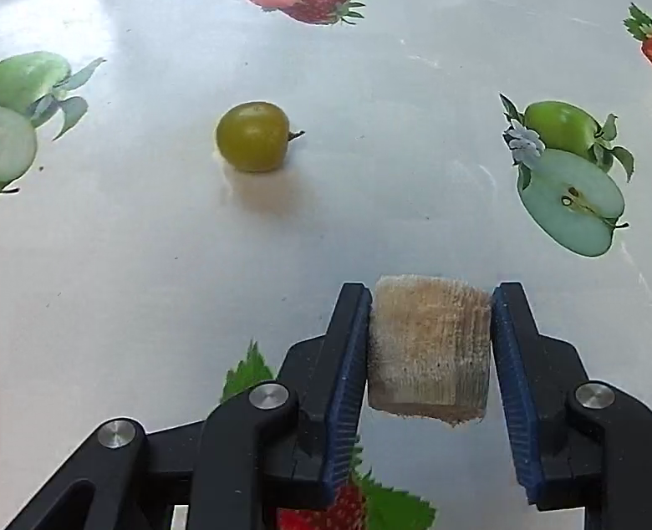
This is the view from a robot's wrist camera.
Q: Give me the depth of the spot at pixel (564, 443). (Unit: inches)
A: 2.9 in
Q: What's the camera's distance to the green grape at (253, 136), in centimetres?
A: 17.8 cm
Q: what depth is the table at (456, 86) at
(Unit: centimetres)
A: 23.1 cm
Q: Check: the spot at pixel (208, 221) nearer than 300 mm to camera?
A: yes
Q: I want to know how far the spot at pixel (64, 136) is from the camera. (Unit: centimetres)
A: 19.0 cm
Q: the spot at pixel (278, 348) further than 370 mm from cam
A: no
